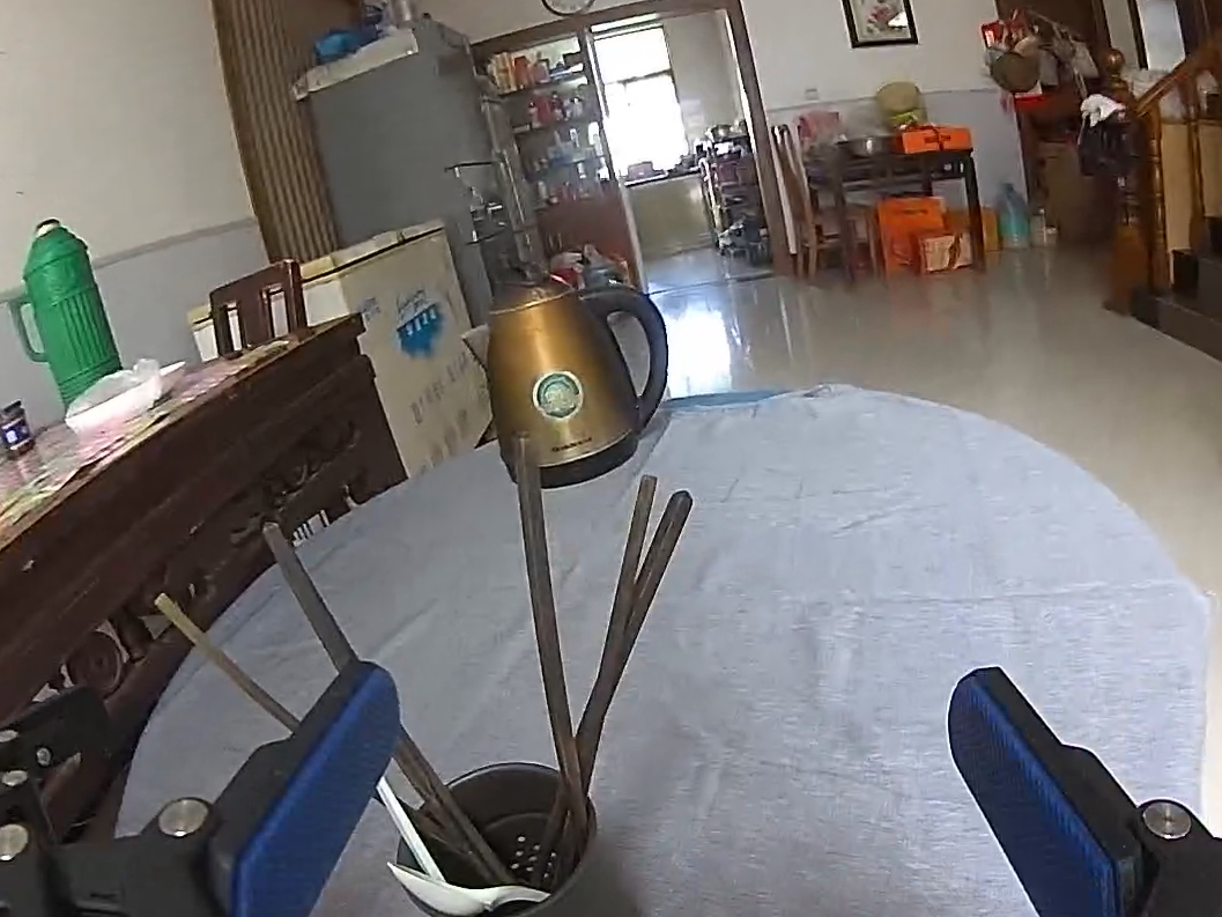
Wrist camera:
**Question:** Looking at the picture, what's the actual width of the kettle near (562, 387)?
**Answer:** about 8.0 in

**Question:** Depth-wise, the kettle near (562, 387) or the spoon near (453, 900): which comes first?
**Answer:** the spoon

**Question:** Calculate the distance from the spoon near (453, 900) to the kettle near (562, 387).
**Answer:** about 22.4 in

